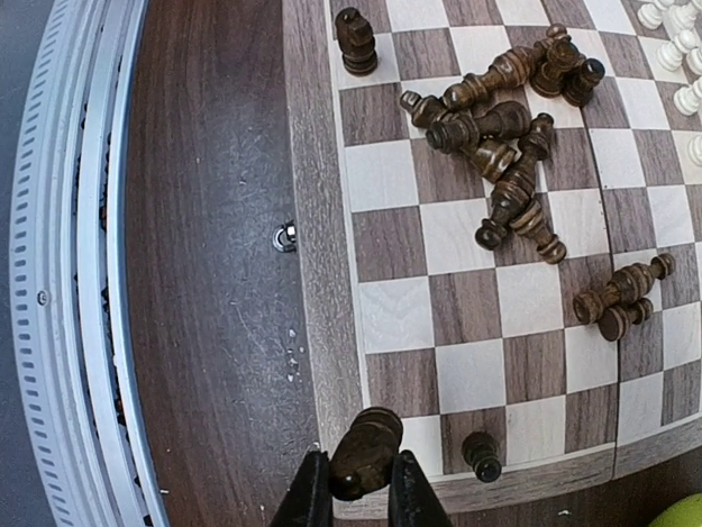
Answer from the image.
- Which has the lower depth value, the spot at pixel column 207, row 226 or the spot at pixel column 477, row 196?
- The spot at pixel column 477, row 196
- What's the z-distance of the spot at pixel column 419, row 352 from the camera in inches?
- 6.2 inches
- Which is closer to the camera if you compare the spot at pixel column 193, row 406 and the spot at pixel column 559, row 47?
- The spot at pixel column 559, row 47
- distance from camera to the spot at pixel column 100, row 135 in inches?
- 8.4 inches
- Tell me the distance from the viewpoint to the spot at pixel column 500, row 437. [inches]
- 5.9 inches
